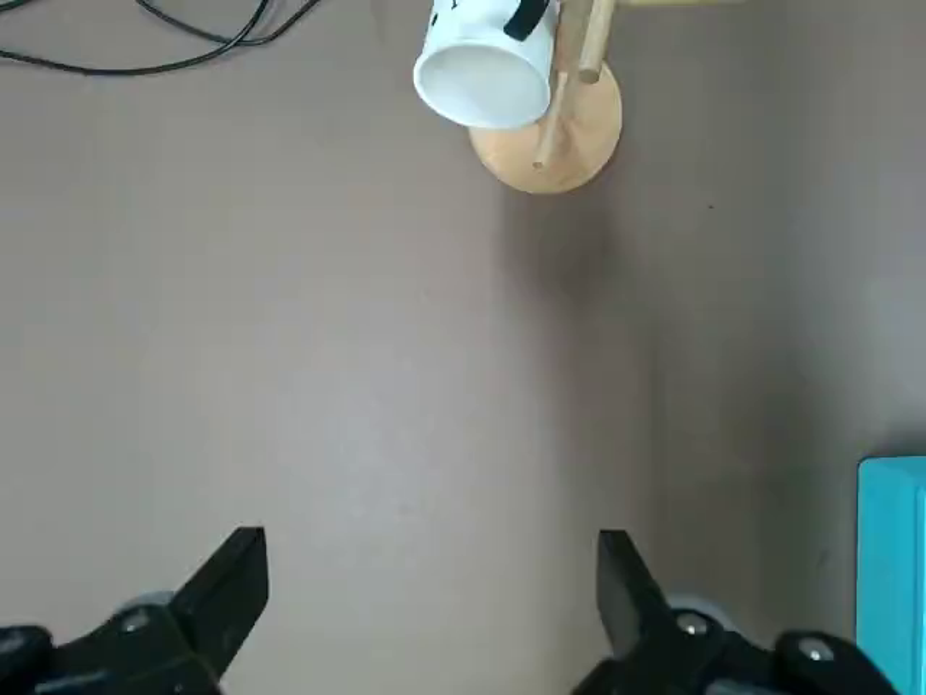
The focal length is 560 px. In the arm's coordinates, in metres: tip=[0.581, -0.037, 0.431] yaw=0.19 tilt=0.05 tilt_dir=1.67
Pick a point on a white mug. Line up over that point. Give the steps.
White mug: pixel (486, 57)
Spot straight below the gripper: (463, 370)
Offset right in the image ≈ 0.020 m
Offset up in the image ≈ 0.220 m
Image right, in the arm's axes = (cos(yaw), sin(yaw)) = (cos(0.19), sin(0.19)) = (0.982, 0.189)
Image up, in the arm's axes = (-sin(yaw), cos(yaw)) = (-0.189, 0.982)
Move = offset right · image right + offset up · image up = 0.020 · (0.982, 0.189) + 0.220 · (-0.189, 0.982) = (-0.022, 0.220) m
Goal = tip + move = (0.581, -0.037) + (-0.022, 0.220) = (0.559, 0.183) m
Length of the move = √((-0.022)² + 0.220²) = 0.221 m
Lined up before the move (within 0.02 m)? 0.221 ≥ 0.02, so no
